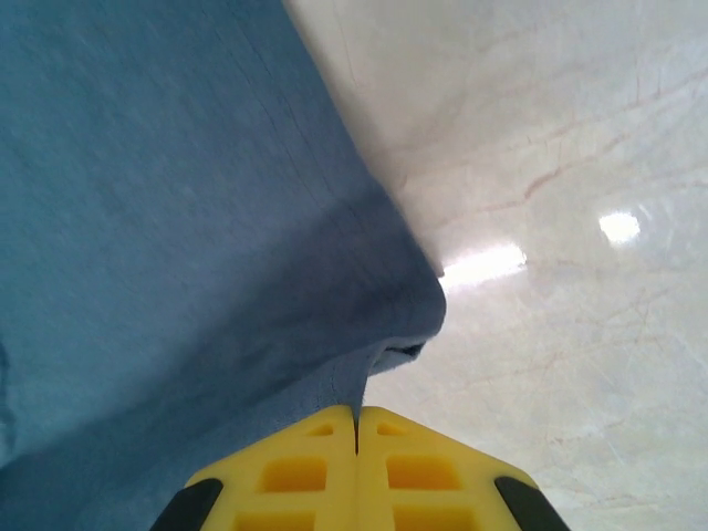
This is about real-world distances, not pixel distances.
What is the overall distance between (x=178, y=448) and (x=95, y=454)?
48 millimetres

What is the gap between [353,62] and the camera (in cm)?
11.3

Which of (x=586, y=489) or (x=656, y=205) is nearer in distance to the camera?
(x=656, y=205)

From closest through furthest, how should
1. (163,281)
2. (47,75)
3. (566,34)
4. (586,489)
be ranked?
(566,34)
(47,75)
(163,281)
(586,489)

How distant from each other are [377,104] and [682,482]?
187 mm

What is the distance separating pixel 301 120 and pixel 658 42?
8.9cm

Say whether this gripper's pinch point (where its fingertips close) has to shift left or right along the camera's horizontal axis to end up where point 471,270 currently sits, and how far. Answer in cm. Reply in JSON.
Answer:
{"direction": "right", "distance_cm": 3.8}

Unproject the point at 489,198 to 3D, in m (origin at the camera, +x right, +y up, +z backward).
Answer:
(0.041, 0.020, -0.125)

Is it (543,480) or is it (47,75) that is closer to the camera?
(47,75)

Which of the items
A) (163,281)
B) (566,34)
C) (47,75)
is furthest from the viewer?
(163,281)

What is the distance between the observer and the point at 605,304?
13.7cm

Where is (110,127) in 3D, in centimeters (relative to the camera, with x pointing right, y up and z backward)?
(-7.2, 4.2, -13.0)

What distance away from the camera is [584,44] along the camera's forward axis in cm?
10.3

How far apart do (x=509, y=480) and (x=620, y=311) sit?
100 mm

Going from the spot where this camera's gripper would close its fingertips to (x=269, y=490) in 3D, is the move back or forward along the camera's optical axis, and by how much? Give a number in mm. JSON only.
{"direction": "back", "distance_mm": 24}

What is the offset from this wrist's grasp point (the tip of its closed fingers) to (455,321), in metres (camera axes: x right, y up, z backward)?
(0.035, 0.017, -0.056)

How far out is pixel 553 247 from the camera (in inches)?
5.11

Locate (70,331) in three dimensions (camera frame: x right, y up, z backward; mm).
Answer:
(-110, -25, -170)

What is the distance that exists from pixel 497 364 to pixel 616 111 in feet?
0.291

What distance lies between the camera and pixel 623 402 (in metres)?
0.155

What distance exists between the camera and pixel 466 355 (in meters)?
0.155

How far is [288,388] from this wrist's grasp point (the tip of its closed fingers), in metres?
0.072

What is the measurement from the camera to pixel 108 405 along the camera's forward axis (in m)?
0.186

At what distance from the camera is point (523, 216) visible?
4.98 inches

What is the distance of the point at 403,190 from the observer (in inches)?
5.05

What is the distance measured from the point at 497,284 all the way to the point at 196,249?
10.0 centimetres

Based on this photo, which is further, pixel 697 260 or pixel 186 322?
pixel 186 322
